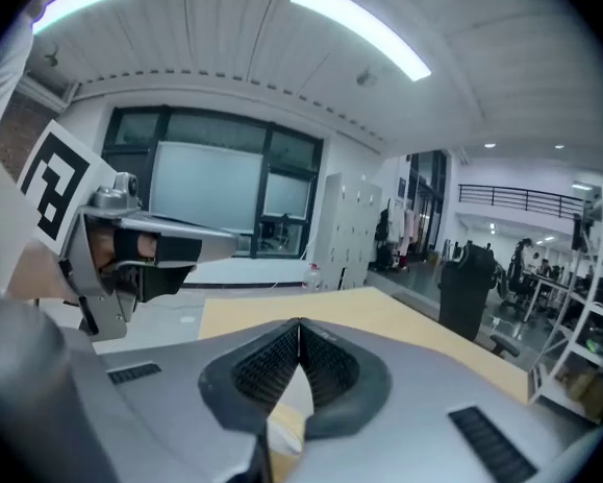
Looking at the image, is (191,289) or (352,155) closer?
(191,289)

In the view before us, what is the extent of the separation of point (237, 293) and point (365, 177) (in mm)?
2530

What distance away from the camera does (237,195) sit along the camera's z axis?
7.368ft

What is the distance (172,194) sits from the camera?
1855 mm

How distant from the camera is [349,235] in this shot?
2264 millimetres

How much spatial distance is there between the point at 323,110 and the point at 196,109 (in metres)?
1.924

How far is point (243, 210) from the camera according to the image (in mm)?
2323

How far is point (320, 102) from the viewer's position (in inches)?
73.46

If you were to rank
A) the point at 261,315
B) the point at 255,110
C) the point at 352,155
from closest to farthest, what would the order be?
the point at 261,315, the point at 255,110, the point at 352,155

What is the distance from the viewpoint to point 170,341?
1016mm

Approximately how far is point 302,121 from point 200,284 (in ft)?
9.134

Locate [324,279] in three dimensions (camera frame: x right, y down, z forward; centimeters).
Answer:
(33.4, 54.8, 225.7)

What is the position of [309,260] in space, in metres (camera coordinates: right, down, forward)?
(0.142, 0.322, 2.680)

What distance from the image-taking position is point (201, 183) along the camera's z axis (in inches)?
78.64

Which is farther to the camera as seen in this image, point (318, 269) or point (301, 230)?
point (301, 230)

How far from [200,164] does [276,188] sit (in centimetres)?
121.2

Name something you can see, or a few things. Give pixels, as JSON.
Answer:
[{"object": "clear bottle", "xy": [312, 275]}]

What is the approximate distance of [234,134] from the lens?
2041 mm
